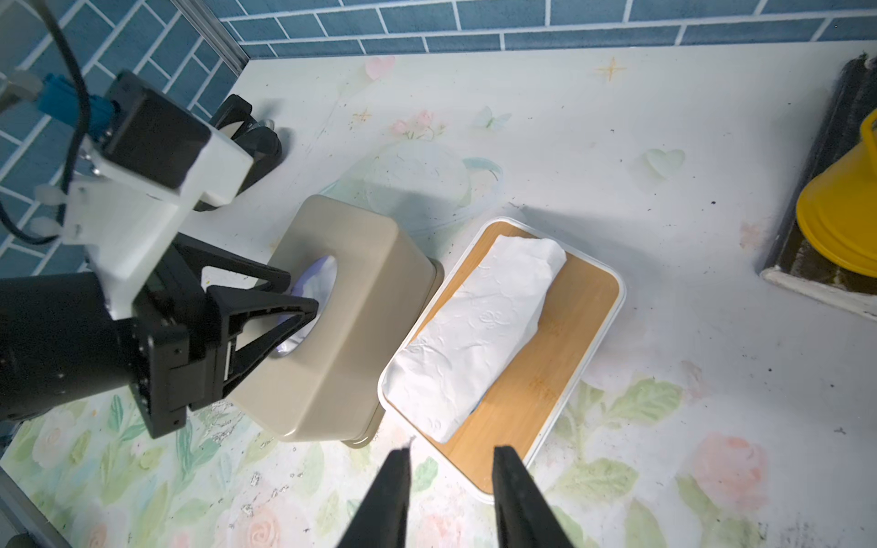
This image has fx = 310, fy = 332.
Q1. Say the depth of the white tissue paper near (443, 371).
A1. Its depth is about 18.1 centimeters.

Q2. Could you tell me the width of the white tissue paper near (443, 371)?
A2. Somewhere near 5.5 centimeters.

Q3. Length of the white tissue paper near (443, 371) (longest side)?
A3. close to 13.7 centimeters

